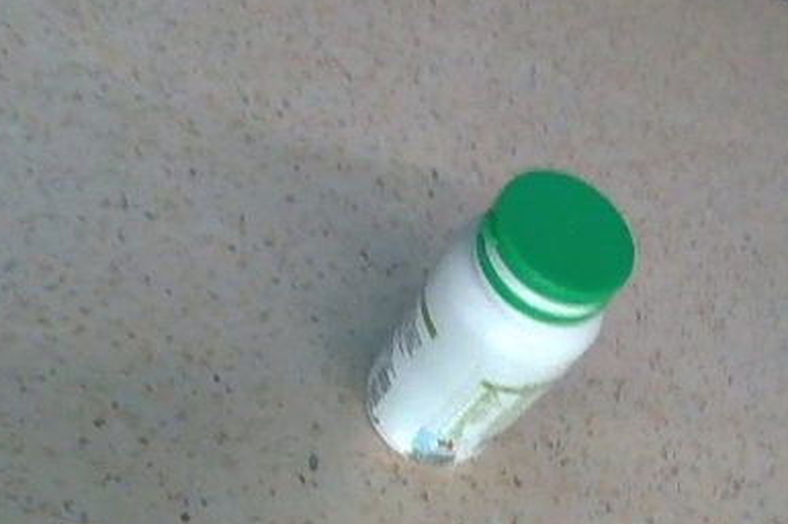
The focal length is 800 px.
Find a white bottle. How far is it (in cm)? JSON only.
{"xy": [506, 318], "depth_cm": 20.3}
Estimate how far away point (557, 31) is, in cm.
44.2
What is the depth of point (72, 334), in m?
0.246
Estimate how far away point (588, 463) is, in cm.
29.6
